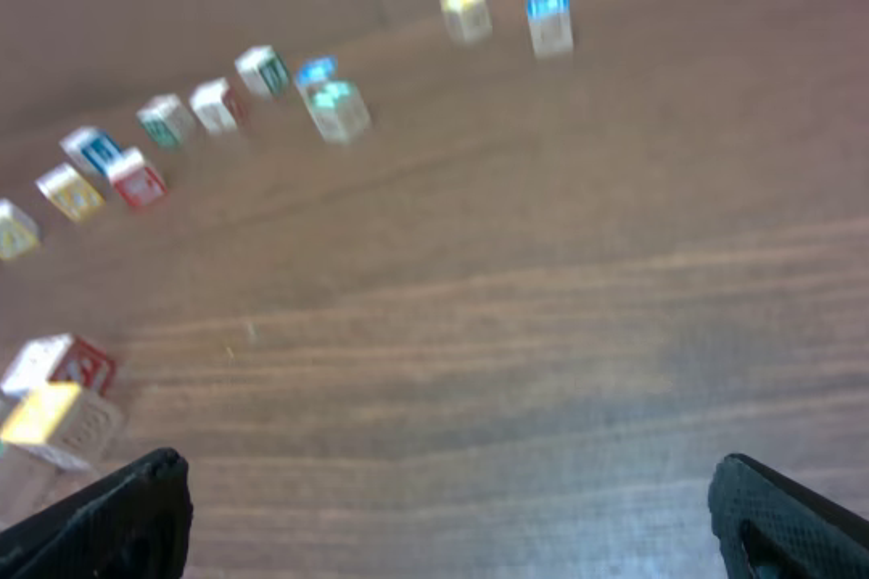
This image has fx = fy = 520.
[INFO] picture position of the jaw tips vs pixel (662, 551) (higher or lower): Higher.
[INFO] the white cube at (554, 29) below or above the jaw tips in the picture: Above.
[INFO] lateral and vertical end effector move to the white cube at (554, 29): Right by 0.065 meters, then up by 0.085 meters.
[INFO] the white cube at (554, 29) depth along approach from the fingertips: 0.350 meters.
